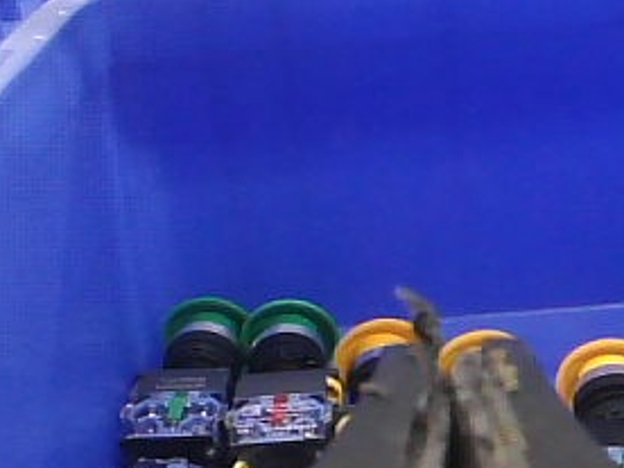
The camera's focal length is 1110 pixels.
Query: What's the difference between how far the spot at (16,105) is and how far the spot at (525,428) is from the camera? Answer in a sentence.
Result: From the viewpoint, the spot at (16,105) is farther than the spot at (525,428) by approximately 25.2 cm.
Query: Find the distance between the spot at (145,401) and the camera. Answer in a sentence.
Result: Looking through the camera, the spot at (145,401) is about 40.7 cm away.
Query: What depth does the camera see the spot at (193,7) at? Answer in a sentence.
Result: The spot at (193,7) sits 41.6 cm from the camera.
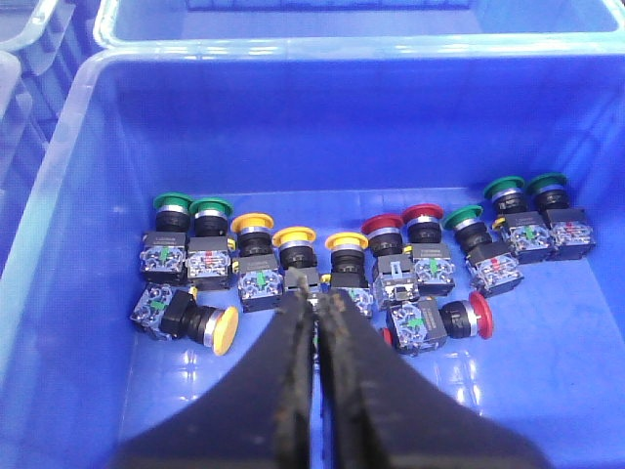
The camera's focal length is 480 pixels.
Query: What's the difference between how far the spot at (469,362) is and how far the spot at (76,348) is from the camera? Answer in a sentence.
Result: From the viewpoint, the spot at (469,362) is farther than the spot at (76,348) by approximately 10.3 cm.
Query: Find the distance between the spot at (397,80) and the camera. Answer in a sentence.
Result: Looking through the camera, the spot at (397,80) is about 36.7 cm away.
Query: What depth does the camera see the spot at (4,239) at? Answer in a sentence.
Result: The spot at (4,239) sits 29.4 cm from the camera.
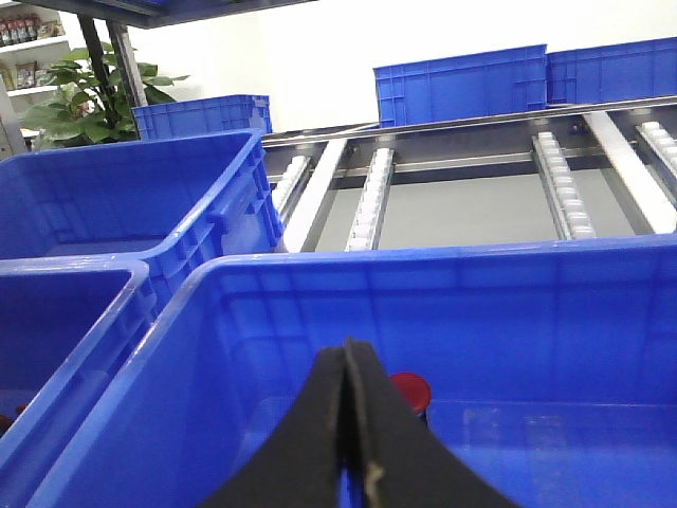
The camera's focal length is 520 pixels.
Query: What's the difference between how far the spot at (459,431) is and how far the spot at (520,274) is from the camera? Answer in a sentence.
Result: From the viewpoint, the spot at (459,431) is farther than the spot at (520,274) by approximately 5.6 cm.
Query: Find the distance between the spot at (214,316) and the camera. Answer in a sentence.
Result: Looking through the camera, the spot at (214,316) is about 41.8 cm away.
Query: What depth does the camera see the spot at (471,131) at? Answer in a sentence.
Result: The spot at (471,131) sits 91.5 cm from the camera.
